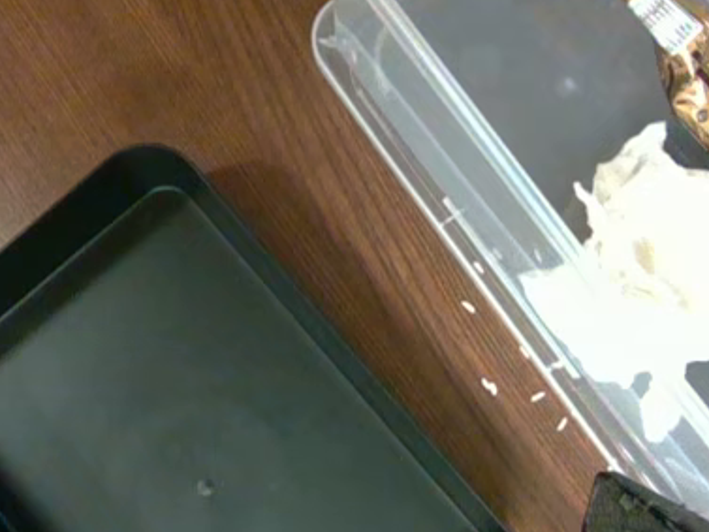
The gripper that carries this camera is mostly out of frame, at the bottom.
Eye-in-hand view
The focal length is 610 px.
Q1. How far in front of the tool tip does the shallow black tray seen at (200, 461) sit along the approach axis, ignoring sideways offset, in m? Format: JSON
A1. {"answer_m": 0.156}

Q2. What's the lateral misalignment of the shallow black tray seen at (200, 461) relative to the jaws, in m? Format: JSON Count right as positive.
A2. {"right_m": -0.045}

